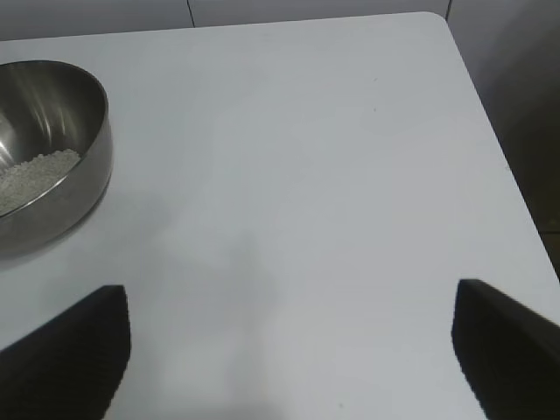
Q: From the camera, how far is the spot at pixel (315,179)? Tell me briefly.
A: Looks like 413mm.
Q: From the camera, how far is the spot at pixel (170,104)? Tell me briefly.
A: Looks like 491mm.
Q: From the camera, how far is the spot at pixel (143,167)? Tell me briefly.
A: Looks like 434mm.
Q: From the camera, how far is the spot at pixel (245,189)? Tell me briefly.
A: Looks like 410mm.
Q: From the camera, how far is the spot at pixel (266,262)? Tell me briefly.
A: Looks like 361mm.
Q: From the camera, how far is the spot at pixel (59,150)? Tell me briefly.
A: Looks like 457mm.
